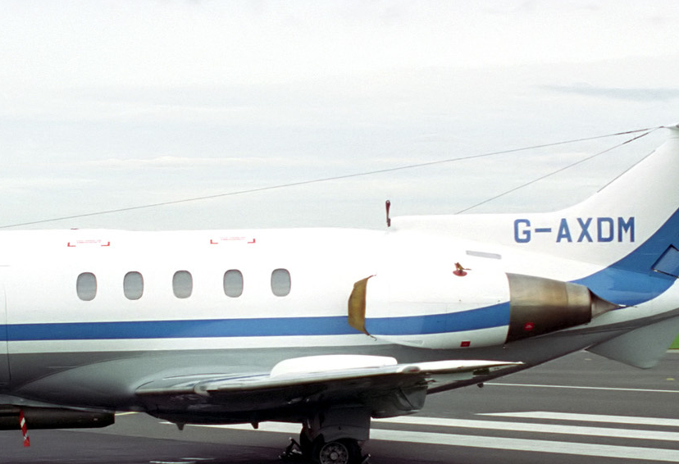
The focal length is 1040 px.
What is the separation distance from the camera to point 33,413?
13511 mm

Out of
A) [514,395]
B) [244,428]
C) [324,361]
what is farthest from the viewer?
[514,395]

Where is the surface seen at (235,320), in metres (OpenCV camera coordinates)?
(-1.36, 1.17, 13.54)

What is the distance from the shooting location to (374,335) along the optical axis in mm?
13364

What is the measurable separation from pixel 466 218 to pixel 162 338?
4.56 metres

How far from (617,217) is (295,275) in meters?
4.67

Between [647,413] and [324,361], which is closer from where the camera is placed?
[324,361]

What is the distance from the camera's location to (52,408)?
541 inches

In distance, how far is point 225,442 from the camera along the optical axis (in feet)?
54.3

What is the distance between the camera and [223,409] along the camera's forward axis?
13051 mm

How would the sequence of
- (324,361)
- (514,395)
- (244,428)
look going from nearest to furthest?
(324,361) < (244,428) < (514,395)

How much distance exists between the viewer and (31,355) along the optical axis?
529 inches

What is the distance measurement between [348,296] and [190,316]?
208cm

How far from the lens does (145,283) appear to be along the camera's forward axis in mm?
13611

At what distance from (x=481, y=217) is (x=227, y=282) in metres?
3.74

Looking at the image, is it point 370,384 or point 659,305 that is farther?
point 659,305

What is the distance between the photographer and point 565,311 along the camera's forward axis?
13.6 metres

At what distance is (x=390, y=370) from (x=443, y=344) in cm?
198

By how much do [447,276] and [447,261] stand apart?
32cm

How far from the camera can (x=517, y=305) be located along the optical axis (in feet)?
44.0

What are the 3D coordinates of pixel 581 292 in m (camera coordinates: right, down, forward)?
(3.21, 0.80, 13.84)

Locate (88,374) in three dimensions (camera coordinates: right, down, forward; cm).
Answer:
(-329, 186, 1348)

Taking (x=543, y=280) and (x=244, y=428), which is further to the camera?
(x=244, y=428)
